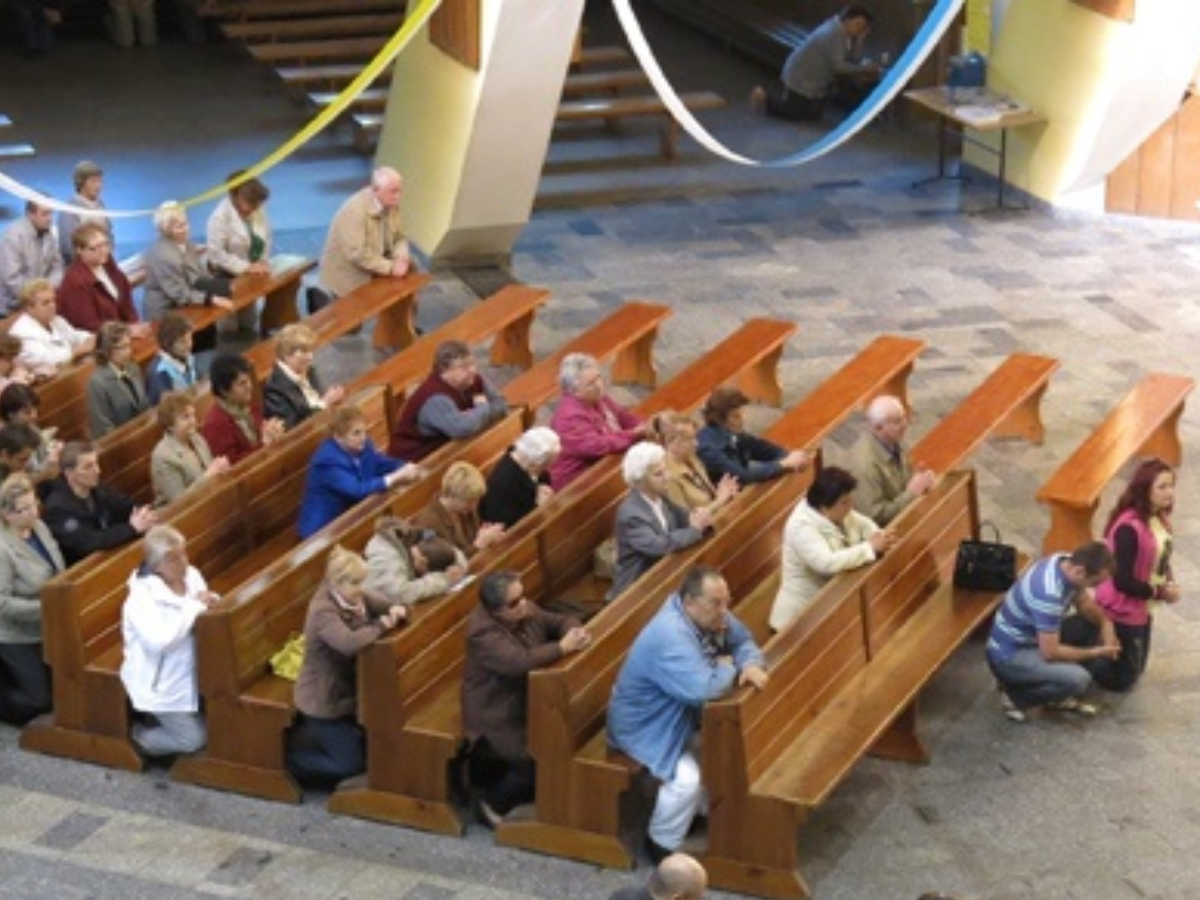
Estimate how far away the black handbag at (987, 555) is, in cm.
1162.5
